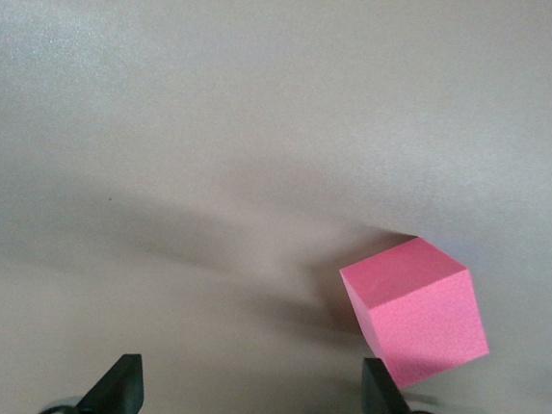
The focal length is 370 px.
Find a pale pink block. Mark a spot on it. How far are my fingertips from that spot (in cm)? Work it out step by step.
Where the fingertips would meet: pixel (253, 376), depth ≈ 16.4 cm
Pale pink block: pixel (411, 294), depth ≈ 20.7 cm
Forward = object depth - fingertip depth = 20.7 - 16.4 = 4.3 cm
Right of the fingertips ≈ 8.5 cm
Down from the fingertips ≈ -2.9 cm
Straight-line distance = √(forward² + right² + down²) = √(4.3² + 8.5² + (-2.9)²) = 10.0 cm
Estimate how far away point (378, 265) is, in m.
0.246
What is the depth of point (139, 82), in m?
0.214
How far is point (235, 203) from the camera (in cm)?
24.0
